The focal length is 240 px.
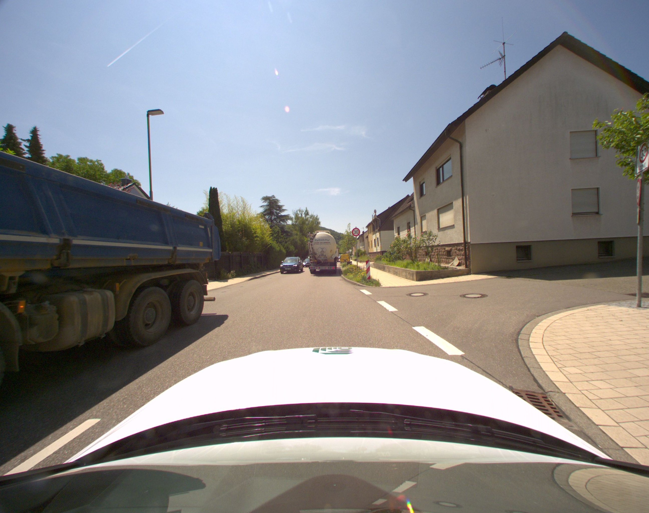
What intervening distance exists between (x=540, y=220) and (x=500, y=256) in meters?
2.57

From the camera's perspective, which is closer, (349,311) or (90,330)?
(90,330)

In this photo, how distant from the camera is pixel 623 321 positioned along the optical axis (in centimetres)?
429

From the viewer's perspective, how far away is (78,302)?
3221 millimetres

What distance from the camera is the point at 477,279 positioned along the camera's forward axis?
1088cm

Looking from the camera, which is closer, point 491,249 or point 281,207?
point 491,249

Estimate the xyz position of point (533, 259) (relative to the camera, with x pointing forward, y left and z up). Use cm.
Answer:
(1185, -999, -22)

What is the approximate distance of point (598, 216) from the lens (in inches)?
459

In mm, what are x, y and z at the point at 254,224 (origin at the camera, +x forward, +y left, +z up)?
(25582, 7838, 3189)

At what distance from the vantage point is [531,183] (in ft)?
38.7

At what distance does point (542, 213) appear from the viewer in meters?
11.8

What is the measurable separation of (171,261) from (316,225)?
205 ft

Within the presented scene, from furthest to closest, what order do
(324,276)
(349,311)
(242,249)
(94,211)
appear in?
(242,249) → (324,276) → (349,311) → (94,211)

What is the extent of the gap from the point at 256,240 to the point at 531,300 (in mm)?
21967

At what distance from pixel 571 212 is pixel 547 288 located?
719cm

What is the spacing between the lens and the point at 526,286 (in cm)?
813

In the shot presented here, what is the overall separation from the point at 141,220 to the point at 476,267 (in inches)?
519

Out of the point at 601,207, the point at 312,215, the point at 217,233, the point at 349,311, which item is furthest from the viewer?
the point at 312,215

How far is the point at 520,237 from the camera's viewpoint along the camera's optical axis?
11840mm

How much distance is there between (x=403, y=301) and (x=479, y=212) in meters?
7.50

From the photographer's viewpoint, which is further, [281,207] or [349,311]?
[281,207]

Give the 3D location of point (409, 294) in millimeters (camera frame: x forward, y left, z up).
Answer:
(8900, -2930, -1437)

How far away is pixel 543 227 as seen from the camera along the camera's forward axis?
38.7 ft
